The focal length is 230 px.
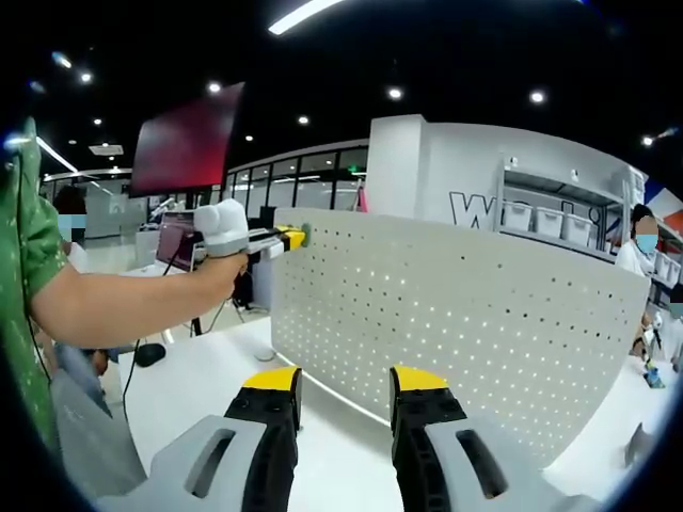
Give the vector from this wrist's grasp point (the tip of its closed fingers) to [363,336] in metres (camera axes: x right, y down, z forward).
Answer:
(0.019, 0.067, 0.237)

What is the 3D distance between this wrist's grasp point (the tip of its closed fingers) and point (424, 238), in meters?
0.206

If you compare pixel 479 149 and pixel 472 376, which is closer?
pixel 472 376

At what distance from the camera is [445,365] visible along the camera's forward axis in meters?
0.279

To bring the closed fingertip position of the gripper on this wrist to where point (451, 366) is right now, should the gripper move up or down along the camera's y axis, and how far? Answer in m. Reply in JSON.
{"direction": "down", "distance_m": 0.092}

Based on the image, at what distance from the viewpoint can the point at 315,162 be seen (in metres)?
4.246

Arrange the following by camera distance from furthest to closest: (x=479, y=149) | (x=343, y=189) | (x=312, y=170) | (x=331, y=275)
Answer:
(x=312, y=170) → (x=343, y=189) → (x=479, y=149) → (x=331, y=275)

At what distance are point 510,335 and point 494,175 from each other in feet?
8.680

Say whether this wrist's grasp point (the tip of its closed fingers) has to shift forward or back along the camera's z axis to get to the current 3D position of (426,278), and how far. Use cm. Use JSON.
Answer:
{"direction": "forward", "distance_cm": 16.4}

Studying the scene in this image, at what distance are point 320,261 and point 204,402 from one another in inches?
14.73

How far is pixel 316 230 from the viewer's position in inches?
16.09

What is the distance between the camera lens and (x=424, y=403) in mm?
72

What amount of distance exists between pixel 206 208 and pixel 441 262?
31.2 centimetres

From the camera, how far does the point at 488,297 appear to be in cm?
24.0

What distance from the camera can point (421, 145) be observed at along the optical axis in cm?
234.2

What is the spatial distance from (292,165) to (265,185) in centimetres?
89.0

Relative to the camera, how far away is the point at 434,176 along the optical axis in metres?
2.516

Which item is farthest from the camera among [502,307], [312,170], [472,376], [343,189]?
[312,170]

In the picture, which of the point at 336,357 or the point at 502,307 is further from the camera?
the point at 336,357

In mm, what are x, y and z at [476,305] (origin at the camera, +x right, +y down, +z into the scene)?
(168, 54, 250)

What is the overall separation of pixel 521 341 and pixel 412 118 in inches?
114.31

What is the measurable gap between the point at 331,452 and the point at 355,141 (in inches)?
164.93

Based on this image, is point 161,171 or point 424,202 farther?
point 424,202

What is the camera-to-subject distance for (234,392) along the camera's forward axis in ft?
1.227

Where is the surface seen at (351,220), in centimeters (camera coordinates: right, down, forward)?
(1.0, -7.0, 35.7)

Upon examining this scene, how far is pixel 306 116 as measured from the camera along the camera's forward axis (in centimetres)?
301.3

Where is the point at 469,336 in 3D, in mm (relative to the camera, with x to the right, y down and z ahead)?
(165, 97, 257)
